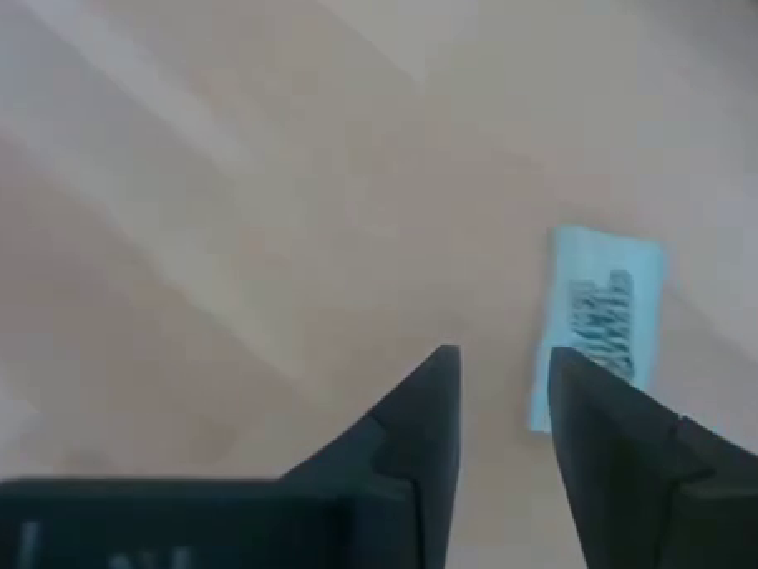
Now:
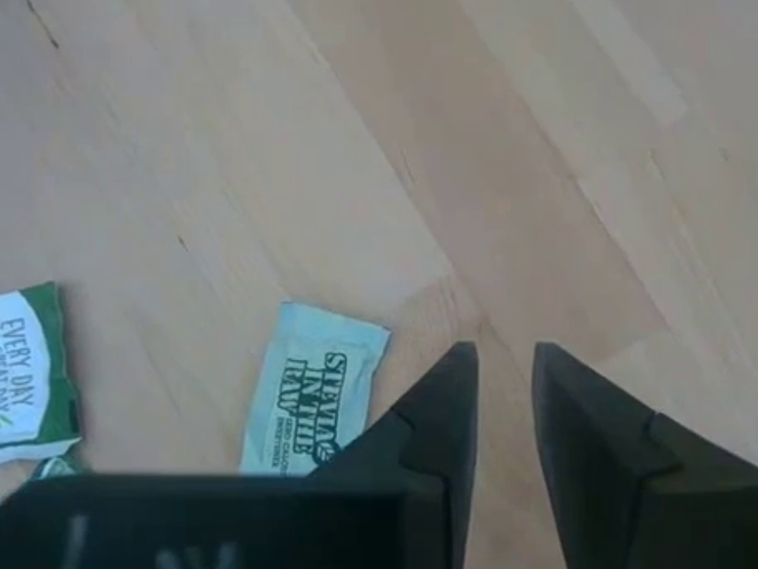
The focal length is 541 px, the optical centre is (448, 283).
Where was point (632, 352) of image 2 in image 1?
[256, 428]
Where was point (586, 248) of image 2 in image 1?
[179, 333]
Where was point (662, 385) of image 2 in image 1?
[297, 452]
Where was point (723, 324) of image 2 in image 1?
[346, 366]
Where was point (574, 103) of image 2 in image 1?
[128, 179]
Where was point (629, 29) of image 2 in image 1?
[170, 77]
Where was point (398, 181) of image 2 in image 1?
out of view
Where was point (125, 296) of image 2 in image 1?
out of view
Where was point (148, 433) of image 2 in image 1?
out of view
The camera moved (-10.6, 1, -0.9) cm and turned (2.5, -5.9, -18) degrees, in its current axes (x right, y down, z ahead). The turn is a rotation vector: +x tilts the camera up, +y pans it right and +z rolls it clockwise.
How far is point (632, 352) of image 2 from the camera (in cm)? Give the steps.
Match in image 1: (256, 428)
Lens distortion: small
Without the rotation = (256, 428) rotated by (-2.5, 5.9, 18) degrees = (277, 391)
Disparity in x = 277 - 632 = -355 px
Pixels from centre = 277 - 448 = -171 px
Depth = (focal length × move right - pixels from centre × move ahead) / disparity = (541 × (-10.6) - (-171) × (-0.9)) / (-355) = (-5734.6 - 153.9) / (-355) = -5888.5 / (-355) = 16.6 cm
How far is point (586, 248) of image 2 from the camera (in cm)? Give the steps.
Match in image 1: (179, 333)
Lens distortion: small
Without the rotation = (179, 333) rotated by (-2.5, 5.9, 18) degrees = (238, 280)
Disparity in x = 238 - 586 = -348 px
Pixels from centre = 238 - 448 = -210 px
Depth = (focal length × move right - pixels from centre × move ahead) / disparity = (541 × (-10.6) - (-210) × (-0.9)) / (-348) = (-5734.6 - 189) / (-348) = -5923.6 / (-348) = 17.0 cm
